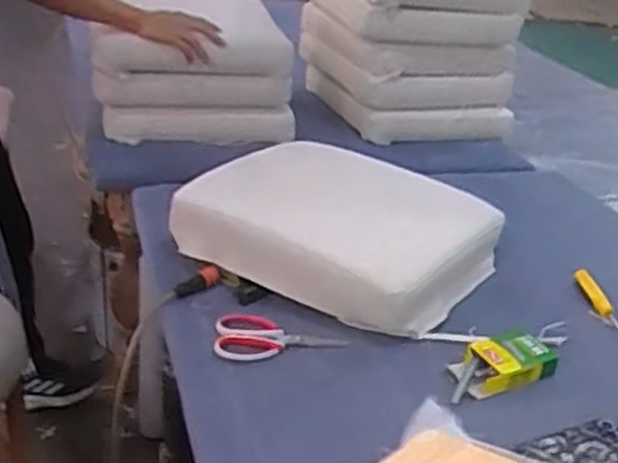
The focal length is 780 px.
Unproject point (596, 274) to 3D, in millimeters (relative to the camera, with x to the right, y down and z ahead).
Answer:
(534, 80, 1424)

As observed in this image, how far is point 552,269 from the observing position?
1459mm

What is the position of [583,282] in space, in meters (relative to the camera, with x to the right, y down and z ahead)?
(0.496, 0.093, 1.390)

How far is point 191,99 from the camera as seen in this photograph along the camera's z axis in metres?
1.747

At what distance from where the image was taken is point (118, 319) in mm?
2211

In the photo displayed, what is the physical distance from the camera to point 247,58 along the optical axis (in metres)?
1.664

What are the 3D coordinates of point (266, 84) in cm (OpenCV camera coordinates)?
(-9.5, -32.9, 173.8)

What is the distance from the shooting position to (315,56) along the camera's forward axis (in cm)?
208.7

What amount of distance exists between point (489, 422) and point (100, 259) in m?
1.506

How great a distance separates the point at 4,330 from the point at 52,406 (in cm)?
74.6

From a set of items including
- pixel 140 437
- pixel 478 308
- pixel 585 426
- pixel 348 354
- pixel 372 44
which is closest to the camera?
pixel 585 426

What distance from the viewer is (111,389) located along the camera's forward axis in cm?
209.4

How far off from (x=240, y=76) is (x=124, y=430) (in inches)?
38.65

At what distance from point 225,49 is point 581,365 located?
0.959 m

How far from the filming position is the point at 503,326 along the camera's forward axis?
1249 mm

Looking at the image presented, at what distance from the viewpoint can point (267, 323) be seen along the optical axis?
1171mm

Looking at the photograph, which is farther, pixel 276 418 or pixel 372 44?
pixel 372 44

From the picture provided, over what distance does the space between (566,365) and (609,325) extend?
0.599 ft

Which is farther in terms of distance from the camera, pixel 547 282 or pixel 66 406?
pixel 66 406

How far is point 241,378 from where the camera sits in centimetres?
108.1

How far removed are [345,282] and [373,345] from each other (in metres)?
0.103

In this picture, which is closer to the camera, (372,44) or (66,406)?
(372,44)

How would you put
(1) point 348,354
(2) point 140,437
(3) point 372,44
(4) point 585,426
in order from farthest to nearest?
(2) point 140,437 > (3) point 372,44 > (1) point 348,354 > (4) point 585,426
